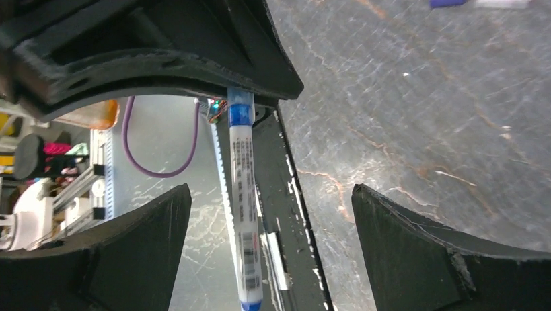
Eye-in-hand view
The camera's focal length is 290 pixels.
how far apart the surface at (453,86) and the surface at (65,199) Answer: about 89.3 cm
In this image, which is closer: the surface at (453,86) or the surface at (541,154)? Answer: the surface at (541,154)
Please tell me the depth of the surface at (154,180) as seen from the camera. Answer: about 55.9 cm
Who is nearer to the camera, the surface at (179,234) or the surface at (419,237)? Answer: the surface at (419,237)
